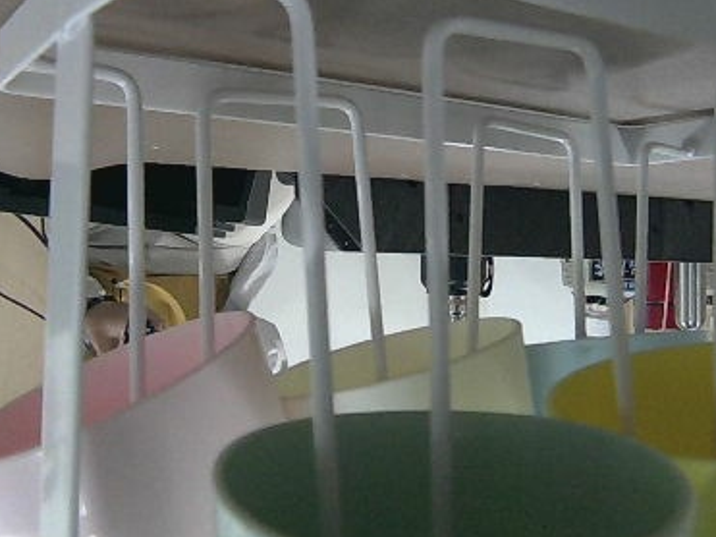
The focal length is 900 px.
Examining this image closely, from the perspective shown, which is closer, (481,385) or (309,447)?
(309,447)

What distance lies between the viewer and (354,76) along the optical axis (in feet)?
0.840

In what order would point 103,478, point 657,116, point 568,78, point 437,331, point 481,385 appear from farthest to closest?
point 657,116
point 568,78
point 481,385
point 103,478
point 437,331

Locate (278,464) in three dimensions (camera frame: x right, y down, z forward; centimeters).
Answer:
(-1.3, 3.3, 15.4)

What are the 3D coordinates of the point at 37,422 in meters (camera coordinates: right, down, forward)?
(-0.076, 0.036, 0.218)

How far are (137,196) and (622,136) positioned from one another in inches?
7.76

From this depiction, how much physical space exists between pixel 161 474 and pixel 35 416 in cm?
5.6

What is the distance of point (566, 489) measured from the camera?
0.516 ft

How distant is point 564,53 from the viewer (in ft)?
0.720

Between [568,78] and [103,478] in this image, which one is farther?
[568,78]

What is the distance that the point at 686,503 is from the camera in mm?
124

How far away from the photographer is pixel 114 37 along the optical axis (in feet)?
0.710

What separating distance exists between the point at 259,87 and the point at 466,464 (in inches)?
4.80

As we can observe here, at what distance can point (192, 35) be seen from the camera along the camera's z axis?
0.213 m

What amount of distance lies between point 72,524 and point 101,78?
98 millimetres

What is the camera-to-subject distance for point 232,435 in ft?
0.638

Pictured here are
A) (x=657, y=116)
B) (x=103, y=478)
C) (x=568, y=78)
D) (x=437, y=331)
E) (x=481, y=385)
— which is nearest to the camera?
(x=437, y=331)

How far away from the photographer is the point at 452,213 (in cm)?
59.0

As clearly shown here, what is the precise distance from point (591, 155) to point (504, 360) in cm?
12.5

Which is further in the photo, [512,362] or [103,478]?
[512,362]

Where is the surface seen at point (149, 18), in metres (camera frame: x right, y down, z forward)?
(-0.047, -0.056, 0.200)

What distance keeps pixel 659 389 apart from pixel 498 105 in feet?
0.424

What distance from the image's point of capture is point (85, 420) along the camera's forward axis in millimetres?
225
